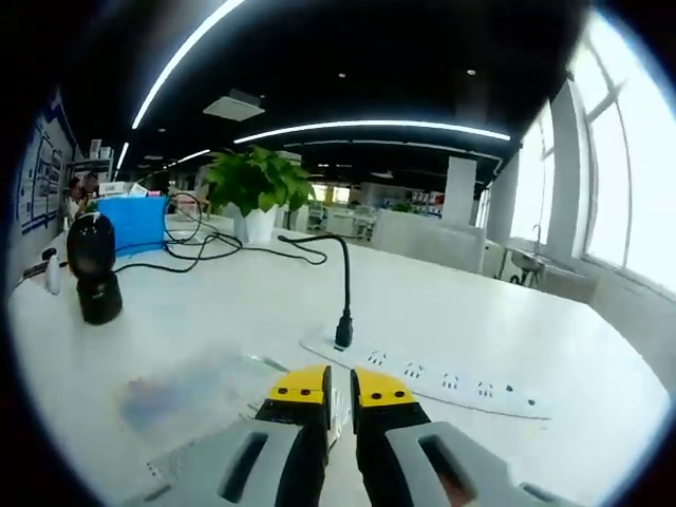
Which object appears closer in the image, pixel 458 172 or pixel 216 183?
pixel 216 183

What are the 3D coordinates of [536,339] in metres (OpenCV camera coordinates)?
(0.315, 0.134, 0.267)

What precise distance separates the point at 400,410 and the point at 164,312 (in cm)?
31.0

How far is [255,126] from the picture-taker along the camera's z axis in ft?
12.71

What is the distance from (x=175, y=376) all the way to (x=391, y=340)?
0.24m

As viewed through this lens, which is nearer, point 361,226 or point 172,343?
point 172,343

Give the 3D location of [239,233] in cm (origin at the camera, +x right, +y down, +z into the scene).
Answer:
(-36.1, -8.8, 65.6)

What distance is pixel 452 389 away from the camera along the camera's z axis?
17.9 cm

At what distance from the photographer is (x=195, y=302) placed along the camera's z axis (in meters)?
0.27

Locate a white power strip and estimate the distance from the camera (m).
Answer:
(444,378), 0.196 m

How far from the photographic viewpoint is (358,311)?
33.2 centimetres

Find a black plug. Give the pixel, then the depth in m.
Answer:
(343,333), 0.235 m

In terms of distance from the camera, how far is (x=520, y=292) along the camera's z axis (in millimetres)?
524

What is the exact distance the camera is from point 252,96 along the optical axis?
2726 millimetres

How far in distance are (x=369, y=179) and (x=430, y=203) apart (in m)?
1.54

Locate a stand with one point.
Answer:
[93, 264]

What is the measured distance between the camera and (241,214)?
61.4 cm

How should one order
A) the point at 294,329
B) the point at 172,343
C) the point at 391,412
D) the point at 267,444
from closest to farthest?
the point at 267,444, the point at 391,412, the point at 172,343, the point at 294,329

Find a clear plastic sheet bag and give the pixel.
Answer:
[195, 393]

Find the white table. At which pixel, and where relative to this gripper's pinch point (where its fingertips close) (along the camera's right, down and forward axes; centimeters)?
(444, 317), offset (14.1, 3.7, 21.1)

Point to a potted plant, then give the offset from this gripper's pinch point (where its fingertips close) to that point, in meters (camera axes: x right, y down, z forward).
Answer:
(254, 180), offset (-0.285, -0.284, 0.433)

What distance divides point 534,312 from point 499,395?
35.2 centimetres

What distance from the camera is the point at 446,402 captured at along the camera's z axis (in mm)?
161
